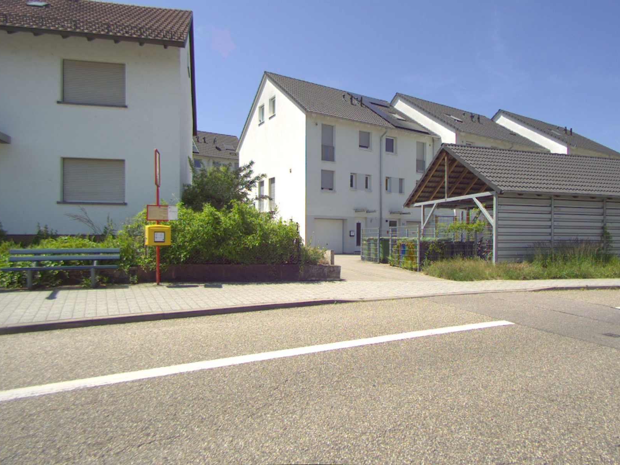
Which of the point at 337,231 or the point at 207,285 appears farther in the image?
the point at 337,231

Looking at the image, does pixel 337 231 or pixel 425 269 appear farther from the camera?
pixel 337 231

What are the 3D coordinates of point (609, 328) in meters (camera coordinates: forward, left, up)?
(6.15, -4.87, -1.49)

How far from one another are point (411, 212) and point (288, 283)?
19865mm

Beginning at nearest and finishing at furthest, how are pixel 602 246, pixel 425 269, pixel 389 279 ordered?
pixel 389 279 → pixel 425 269 → pixel 602 246

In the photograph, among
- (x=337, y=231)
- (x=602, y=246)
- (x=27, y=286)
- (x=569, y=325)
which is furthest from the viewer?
(x=337, y=231)

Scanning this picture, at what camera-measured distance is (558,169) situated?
15.2 metres

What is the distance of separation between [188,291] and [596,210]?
14935 millimetres

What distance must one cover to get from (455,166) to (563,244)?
17.9 ft

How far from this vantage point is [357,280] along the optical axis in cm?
1019

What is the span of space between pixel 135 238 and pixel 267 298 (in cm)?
398

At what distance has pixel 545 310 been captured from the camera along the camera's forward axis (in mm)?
7348

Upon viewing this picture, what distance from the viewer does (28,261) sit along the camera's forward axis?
8112 millimetres

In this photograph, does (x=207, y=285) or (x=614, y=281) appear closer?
(x=207, y=285)

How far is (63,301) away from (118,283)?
199cm

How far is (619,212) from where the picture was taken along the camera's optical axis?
14707 mm

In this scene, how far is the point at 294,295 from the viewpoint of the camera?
7.88 metres

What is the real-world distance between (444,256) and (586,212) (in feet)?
19.2

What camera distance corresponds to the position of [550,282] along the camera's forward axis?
10.6m

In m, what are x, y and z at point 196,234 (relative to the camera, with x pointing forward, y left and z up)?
(9.18, 2.72, -0.04)

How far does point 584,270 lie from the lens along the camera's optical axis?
12.6m

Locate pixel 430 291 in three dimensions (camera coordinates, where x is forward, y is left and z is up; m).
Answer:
(9.10, -2.89, -1.37)

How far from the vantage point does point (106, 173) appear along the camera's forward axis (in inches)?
450
